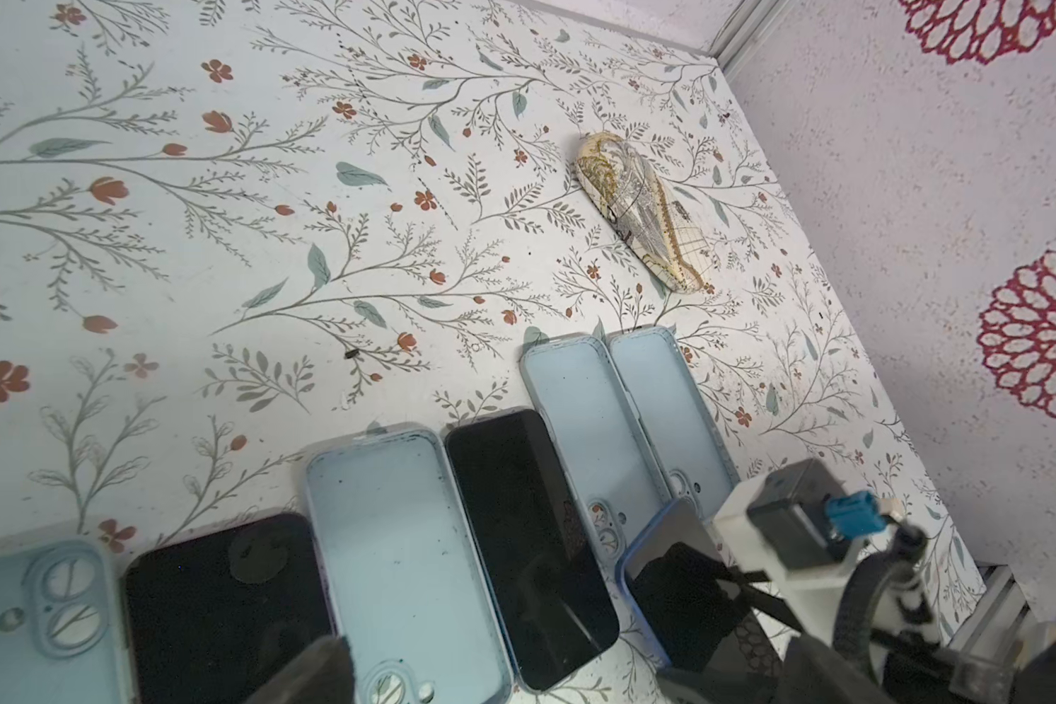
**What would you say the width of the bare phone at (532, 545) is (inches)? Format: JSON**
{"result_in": 2.6}

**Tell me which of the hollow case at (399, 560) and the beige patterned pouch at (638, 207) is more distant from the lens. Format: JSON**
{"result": "beige patterned pouch"}

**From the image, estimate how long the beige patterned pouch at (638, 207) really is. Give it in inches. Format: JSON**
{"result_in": 6.5}

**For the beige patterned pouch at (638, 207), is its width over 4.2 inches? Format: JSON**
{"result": false}

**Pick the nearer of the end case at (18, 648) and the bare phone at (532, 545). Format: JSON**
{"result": "end case"}

